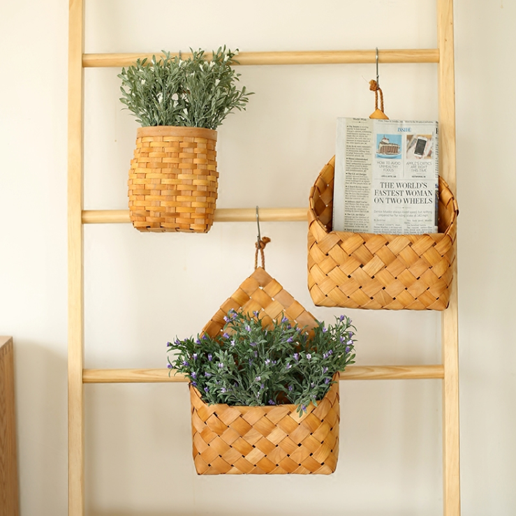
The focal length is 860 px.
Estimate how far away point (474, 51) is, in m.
1.501
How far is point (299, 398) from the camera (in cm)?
132.2
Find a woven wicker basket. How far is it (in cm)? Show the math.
Location: (264, 424)
Edge pixels: (260, 267), (267, 473)
Size in the image = √((267 − 260)² + (473 − 267)²) = 206 px
Physical size ≈ 32.0 cm
Depth = focal length × physical size ÷ size in the image = 860 × 32.0 ÷ 206 = 133.6 cm
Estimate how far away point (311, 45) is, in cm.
148.9
